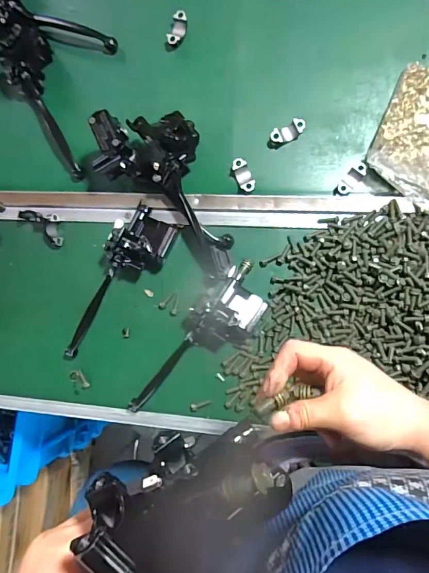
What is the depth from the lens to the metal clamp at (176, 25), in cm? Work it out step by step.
Edge pixels: (183, 10), (170, 45)
Real size across the view ≈ 5.0 cm
Size in pixels = √((183 - 170)² + (45 - 10)²) = 37 px
Focal length ≈ 400 px
Distance from the camera = focal length · real size / size in pixels = 400 · 5.0 / 37 = 54.1 cm
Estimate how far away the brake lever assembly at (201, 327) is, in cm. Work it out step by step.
Edge pixels: (249, 292), (133, 412)
Real size across the view ≈ 20.5 cm
Size in pixels = √((249 - 133)² + (412 - 292)²) = 167 px
Distance from the camera = focal length · real size / size in pixels = 400 · 20.5 / 167 = 49.1 cm
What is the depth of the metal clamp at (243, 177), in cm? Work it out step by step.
Edge pixels: (235, 159), (250, 193)
Real size across the view ≈ 4.7 cm
Size in pixels = √((250 - 235)² + (193 - 159)²) = 37 px
Distance from the camera = focal length · real size / size in pixels = 400 · 4.7 / 37 = 50.8 cm
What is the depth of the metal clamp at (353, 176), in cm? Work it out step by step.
Edge pixels: (364, 163), (339, 194)
Real size across the view ≈ 4.8 cm
Size in pixels = √((364 - 339)² + (194 - 163)²) = 40 px
Distance from the camera = focal length · real size / size in pixels = 400 · 4.8 / 40 = 48.0 cm
